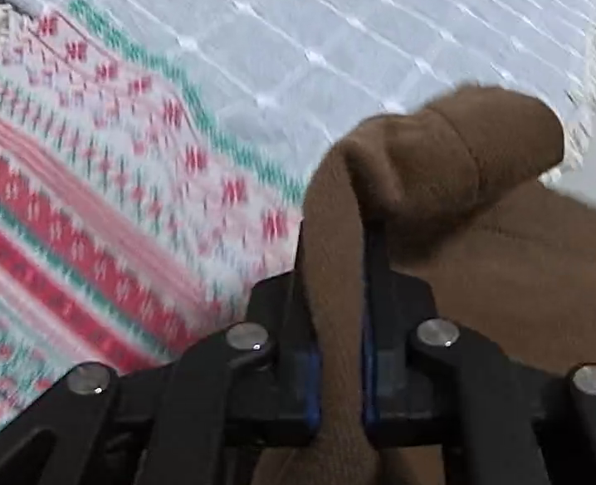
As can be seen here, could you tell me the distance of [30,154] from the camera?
0.745 ft

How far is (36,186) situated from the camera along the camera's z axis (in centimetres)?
22.2

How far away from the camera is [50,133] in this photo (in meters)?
0.235

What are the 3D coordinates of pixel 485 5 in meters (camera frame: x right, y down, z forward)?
(0.208, -0.255, 0.490)

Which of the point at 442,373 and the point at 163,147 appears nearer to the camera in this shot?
the point at 442,373

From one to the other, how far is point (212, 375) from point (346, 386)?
24 mm

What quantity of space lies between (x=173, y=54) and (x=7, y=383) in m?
0.224

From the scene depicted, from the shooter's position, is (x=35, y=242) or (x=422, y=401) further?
(x=35, y=242)

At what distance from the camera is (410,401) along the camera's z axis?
7.4cm

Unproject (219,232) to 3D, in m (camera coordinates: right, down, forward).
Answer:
(-0.038, -0.004, 0.247)

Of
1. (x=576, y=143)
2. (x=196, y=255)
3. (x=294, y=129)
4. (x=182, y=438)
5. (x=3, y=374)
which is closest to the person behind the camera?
(x=182, y=438)

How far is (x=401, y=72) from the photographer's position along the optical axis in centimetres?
37.6

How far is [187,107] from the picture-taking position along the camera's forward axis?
28.5 centimetres

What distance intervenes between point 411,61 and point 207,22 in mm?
168

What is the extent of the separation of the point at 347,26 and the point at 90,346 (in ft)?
1.035

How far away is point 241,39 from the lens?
0.341 metres

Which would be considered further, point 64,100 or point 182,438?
point 64,100

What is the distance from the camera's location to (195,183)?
0.257m

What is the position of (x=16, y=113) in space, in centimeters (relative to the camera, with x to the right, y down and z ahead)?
(-15.2, -6.0, 23.7)

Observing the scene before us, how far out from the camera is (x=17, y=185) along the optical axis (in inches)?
8.64

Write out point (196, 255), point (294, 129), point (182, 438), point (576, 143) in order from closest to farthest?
point (182, 438) → point (196, 255) → point (294, 129) → point (576, 143)

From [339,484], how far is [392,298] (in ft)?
0.119

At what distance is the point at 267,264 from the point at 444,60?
0.878ft
